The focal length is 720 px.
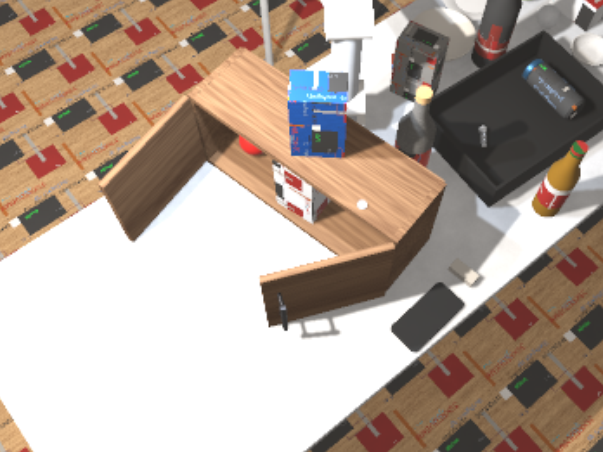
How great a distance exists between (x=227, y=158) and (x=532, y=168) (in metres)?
0.66

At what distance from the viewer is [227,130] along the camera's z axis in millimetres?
1574

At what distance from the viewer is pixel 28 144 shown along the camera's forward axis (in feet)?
8.85

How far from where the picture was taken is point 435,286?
4.732ft

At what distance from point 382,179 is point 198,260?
1.427 feet

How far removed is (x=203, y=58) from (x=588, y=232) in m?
1.60

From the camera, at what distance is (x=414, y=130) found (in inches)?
53.81

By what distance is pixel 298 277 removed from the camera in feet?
4.06

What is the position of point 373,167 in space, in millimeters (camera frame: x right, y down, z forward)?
(133, -109, 1309)

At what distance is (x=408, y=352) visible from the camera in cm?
139.1

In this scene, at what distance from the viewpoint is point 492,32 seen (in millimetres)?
1581

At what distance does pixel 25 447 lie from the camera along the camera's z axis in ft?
7.25

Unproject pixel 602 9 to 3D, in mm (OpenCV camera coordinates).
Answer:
(727, -524, 1696)

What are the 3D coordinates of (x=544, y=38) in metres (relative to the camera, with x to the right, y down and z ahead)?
(0.572, -0.440, 1.654)

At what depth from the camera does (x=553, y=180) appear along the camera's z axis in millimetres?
1401
